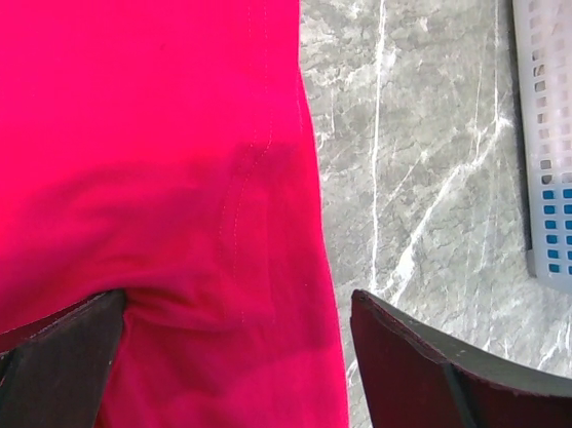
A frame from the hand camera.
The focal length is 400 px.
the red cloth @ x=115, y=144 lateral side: Left.
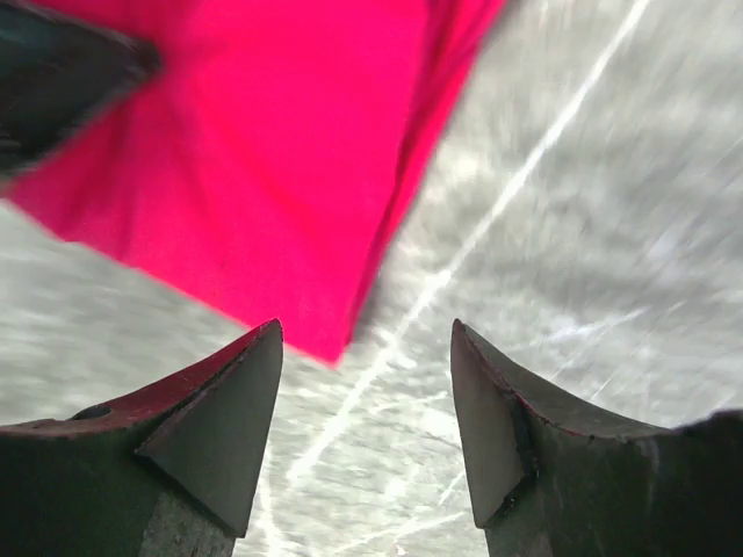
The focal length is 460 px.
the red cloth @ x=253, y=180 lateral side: Left.
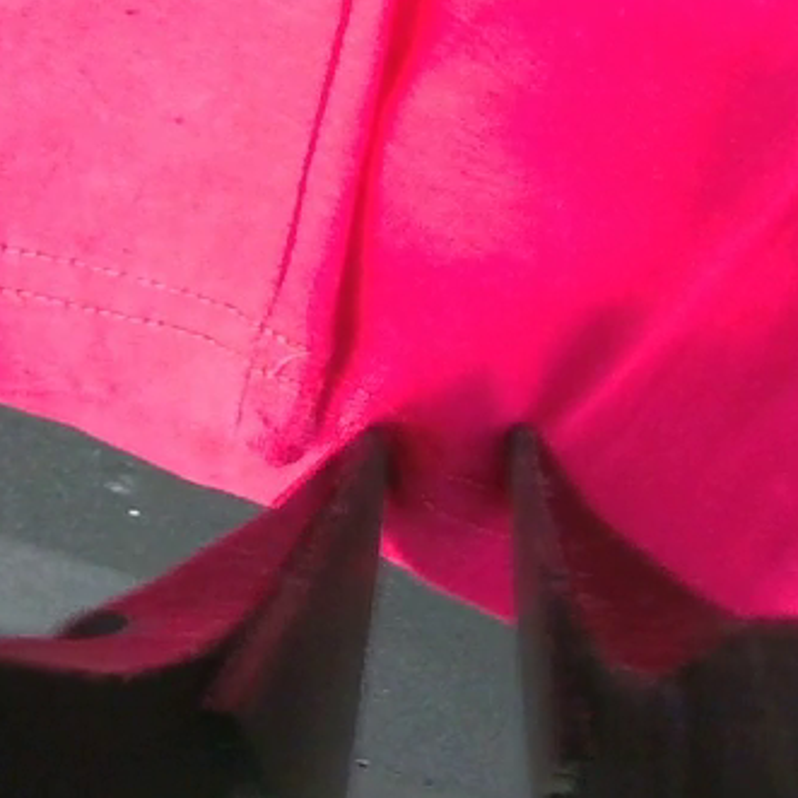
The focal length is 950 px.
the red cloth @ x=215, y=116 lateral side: Left.
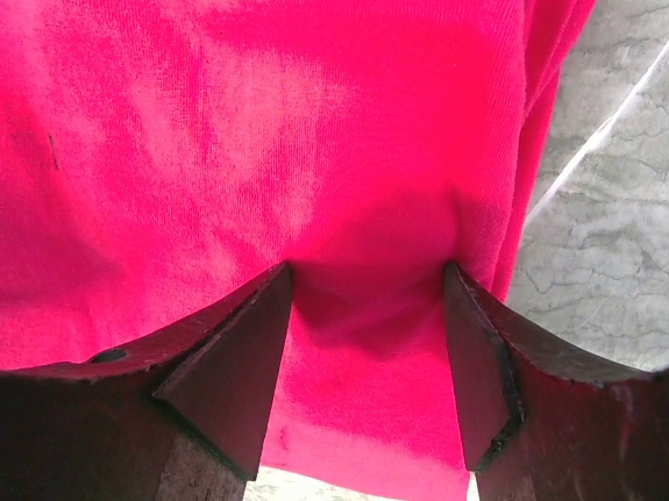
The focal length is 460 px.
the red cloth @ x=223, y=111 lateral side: Left.
